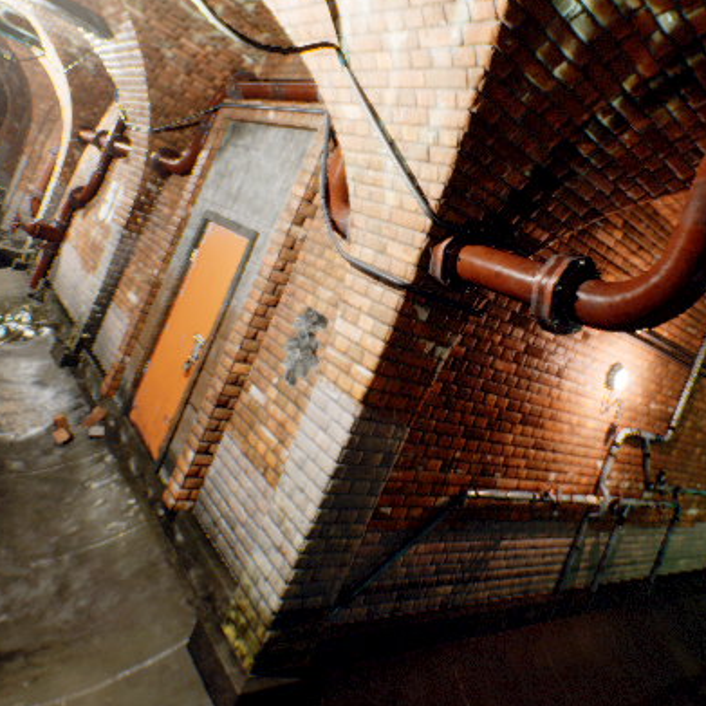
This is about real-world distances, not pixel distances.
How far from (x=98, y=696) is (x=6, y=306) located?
747 centimetres

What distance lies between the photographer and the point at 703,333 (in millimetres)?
6094

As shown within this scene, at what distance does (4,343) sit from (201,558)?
5.48m

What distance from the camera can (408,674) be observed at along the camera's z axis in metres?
4.43

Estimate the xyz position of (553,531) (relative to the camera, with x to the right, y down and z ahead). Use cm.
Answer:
(193, 167, 554)

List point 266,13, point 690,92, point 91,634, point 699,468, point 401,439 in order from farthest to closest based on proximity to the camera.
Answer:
point 699,468, point 266,13, point 91,634, point 401,439, point 690,92

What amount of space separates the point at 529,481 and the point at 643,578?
343 centimetres

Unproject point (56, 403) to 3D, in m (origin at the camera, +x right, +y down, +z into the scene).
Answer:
(-3.13, 0.48, 6.93)

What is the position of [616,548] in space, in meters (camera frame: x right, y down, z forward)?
(3.00, 2.17, 6.48)

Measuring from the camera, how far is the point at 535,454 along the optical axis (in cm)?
493

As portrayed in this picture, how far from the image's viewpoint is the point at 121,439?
616 centimetres

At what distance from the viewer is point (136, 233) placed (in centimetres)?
759

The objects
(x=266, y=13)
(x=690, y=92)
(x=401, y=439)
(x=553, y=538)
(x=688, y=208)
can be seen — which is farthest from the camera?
(x=553, y=538)

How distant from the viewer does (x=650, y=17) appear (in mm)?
2095

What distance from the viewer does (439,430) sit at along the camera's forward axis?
4143 mm

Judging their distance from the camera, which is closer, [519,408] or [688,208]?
[688,208]

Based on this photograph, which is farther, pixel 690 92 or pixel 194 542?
pixel 194 542

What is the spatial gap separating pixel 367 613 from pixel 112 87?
10.1m

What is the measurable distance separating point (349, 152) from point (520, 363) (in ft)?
6.87

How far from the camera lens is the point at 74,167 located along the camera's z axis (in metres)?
11.4

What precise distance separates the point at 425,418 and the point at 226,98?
440 centimetres

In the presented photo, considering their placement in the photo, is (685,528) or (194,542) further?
(685,528)

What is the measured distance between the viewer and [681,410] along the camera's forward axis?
639cm
